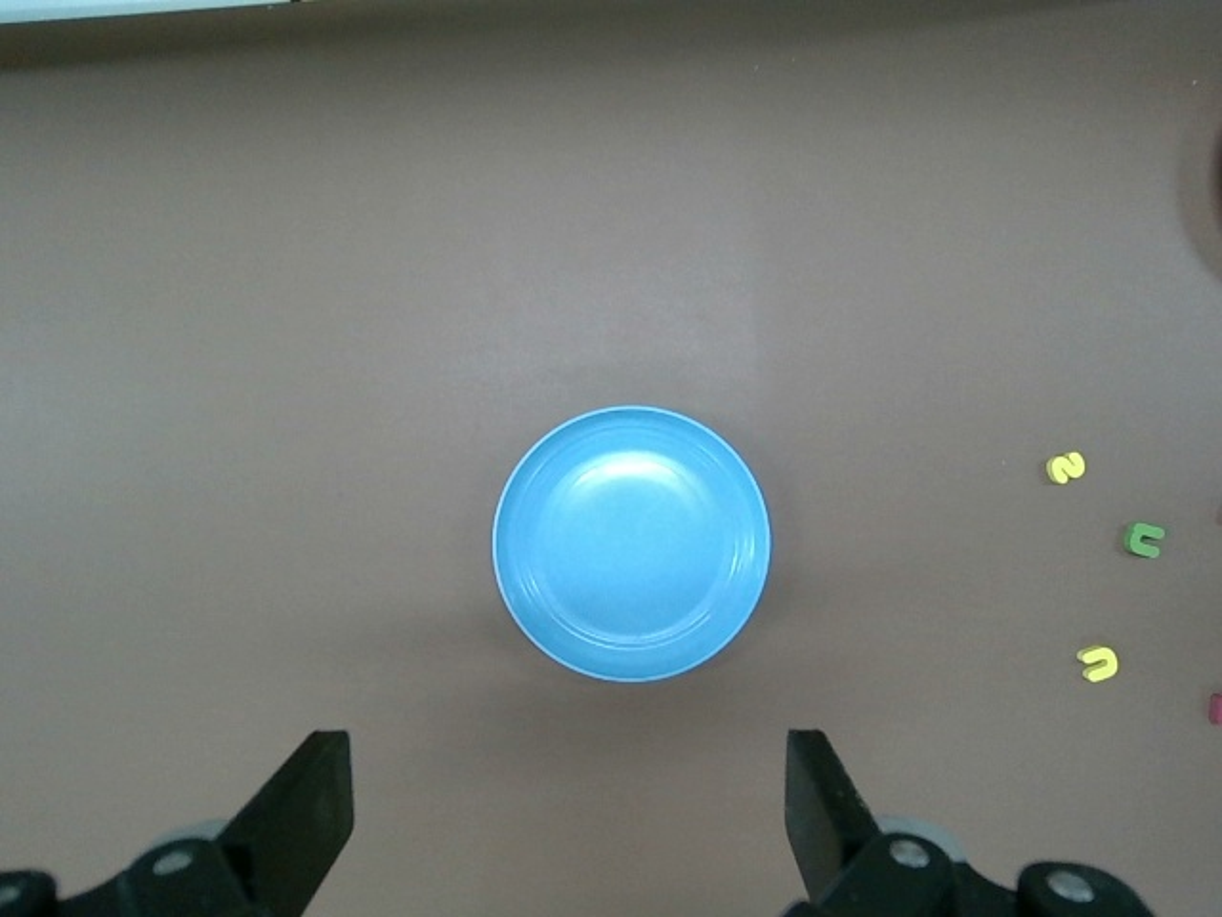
1. If I'm looking through this camera, how far away is the blue plate @ [632, 543] in inches?
21.3 in
2. Is the blue plate @ [632, 543]'s width bigger than 3 in? Yes or no?
yes
